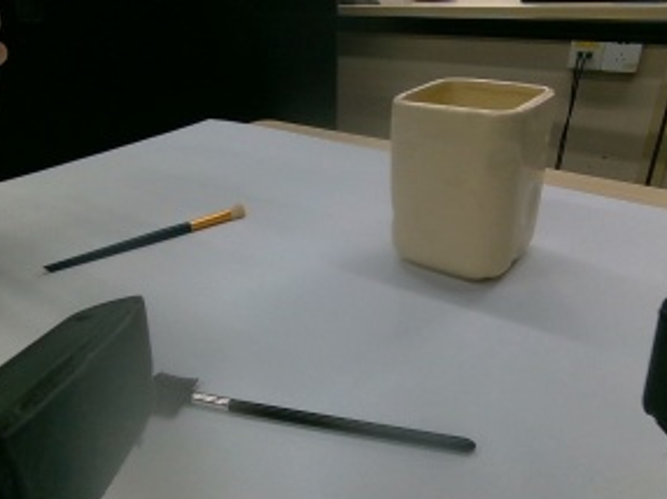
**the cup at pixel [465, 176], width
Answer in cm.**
10.0

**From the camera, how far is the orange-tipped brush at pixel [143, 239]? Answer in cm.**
39.9

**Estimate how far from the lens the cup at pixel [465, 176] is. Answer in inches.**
11.5

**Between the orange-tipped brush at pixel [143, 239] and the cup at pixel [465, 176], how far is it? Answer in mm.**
255

